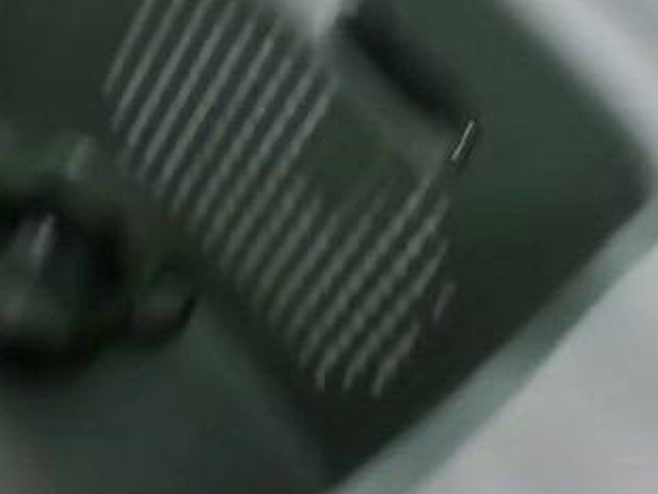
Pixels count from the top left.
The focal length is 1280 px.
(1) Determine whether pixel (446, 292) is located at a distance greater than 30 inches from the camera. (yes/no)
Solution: no
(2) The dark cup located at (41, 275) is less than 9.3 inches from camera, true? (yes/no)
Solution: no
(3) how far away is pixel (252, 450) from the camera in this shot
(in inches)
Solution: 19.5
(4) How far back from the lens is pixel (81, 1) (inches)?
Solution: 19.4
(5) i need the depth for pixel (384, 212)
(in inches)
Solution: 18.2
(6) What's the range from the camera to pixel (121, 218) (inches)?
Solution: 20.0
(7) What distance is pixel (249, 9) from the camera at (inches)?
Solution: 18.5
